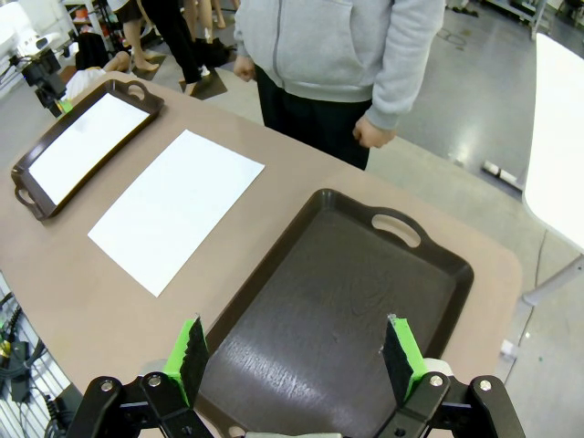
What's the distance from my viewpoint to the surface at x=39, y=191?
Close to 23.5 inches.
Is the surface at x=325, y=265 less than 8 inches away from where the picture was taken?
no
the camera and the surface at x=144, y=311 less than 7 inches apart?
no
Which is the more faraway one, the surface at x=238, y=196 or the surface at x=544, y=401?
Farther: the surface at x=544, y=401
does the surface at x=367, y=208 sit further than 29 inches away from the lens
no
